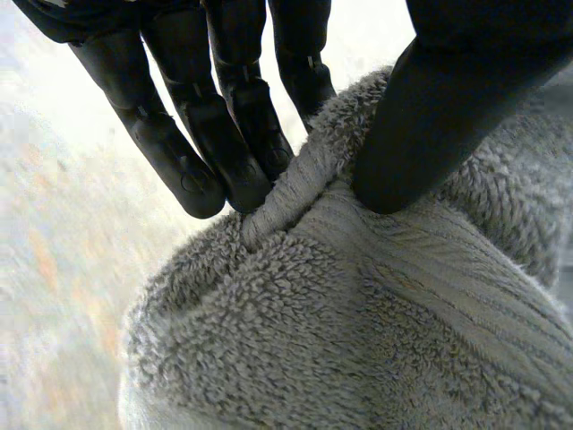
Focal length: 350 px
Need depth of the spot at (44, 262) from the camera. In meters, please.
0.524 m
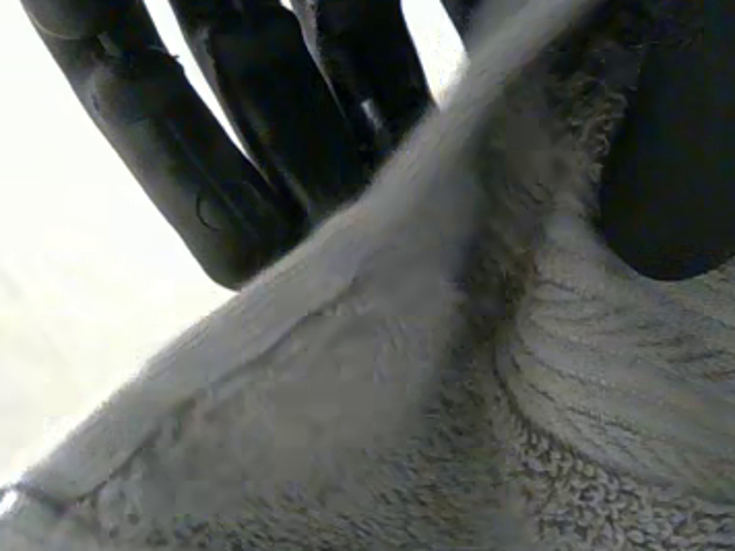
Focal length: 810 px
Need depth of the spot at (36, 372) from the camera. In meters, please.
0.542 m
